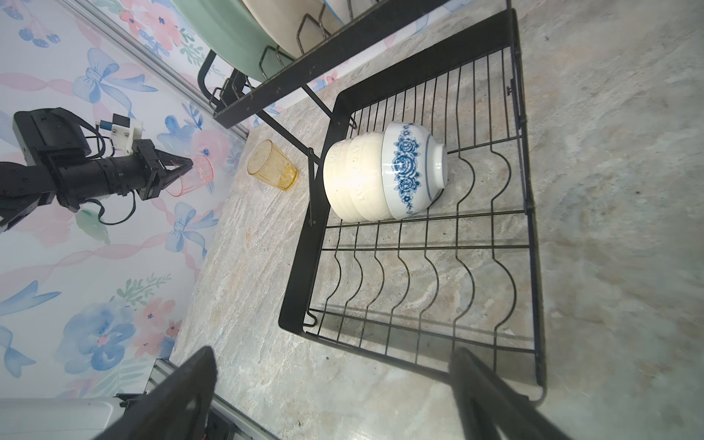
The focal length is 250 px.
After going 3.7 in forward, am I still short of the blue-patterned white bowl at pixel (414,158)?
yes

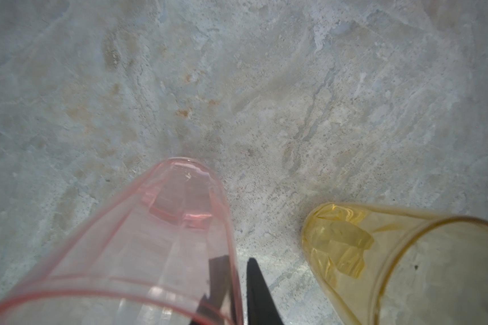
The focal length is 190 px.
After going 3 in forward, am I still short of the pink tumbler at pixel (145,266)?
no

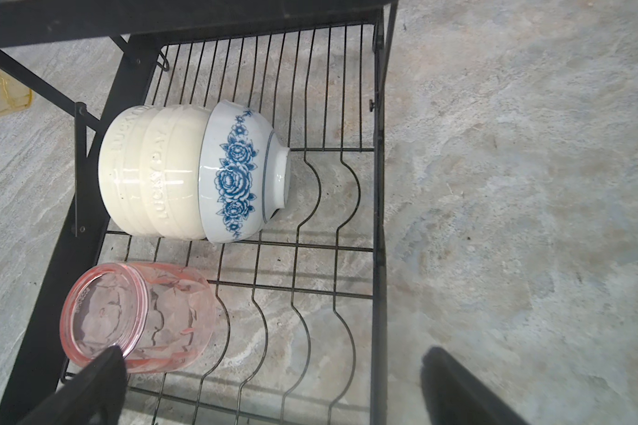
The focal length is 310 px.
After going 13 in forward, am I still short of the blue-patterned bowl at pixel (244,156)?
no

